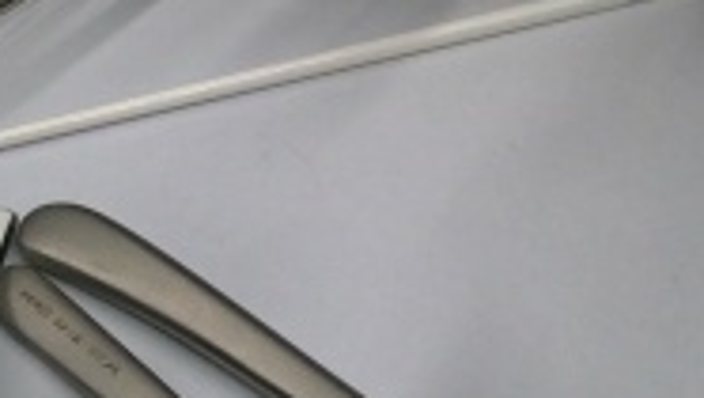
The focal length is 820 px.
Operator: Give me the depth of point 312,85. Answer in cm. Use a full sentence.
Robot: Looking through the camera, point 312,85 is about 23.8cm away.
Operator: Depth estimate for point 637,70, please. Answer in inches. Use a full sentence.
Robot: The depth of point 637,70 is 10.6in.
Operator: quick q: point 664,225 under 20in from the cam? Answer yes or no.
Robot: Yes.
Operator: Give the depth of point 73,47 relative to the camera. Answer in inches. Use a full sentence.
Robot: The camera is separated from point 73,47 by 9.2in.
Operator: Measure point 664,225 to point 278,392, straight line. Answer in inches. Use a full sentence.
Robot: The distance from point 664,225 to point 278,392 is 4.6in.
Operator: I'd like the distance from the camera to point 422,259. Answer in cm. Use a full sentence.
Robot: Along the camera's viewing axis, point 422,259 is 20.1cm out.
